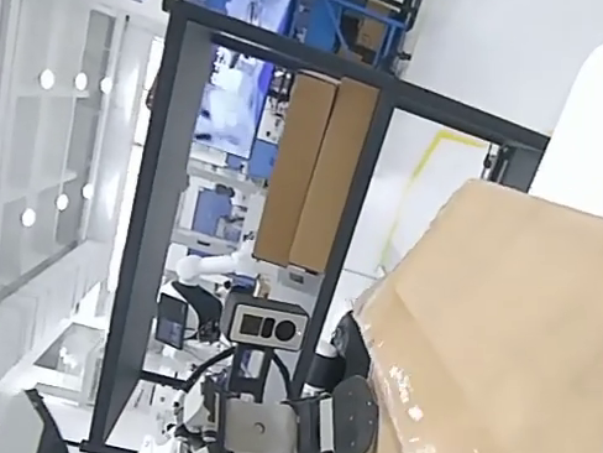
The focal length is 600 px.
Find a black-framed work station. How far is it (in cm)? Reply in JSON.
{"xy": [194, 30], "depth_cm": 90.6}
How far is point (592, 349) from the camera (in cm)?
20.5
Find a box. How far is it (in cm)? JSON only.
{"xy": [310, 94], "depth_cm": 92.5}
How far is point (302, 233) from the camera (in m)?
0.967
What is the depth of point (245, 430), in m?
0.412
